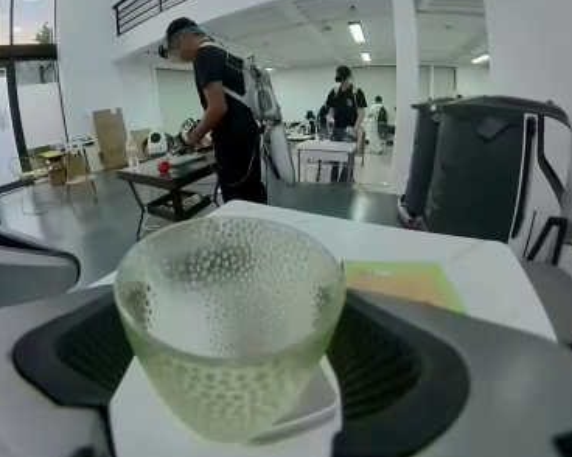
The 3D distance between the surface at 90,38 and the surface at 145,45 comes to 150 centimetres.
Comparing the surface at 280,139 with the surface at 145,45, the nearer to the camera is the surface at 280,139.
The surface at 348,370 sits 9 centimetres from the camera.
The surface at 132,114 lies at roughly 438 centimetres from the camera.
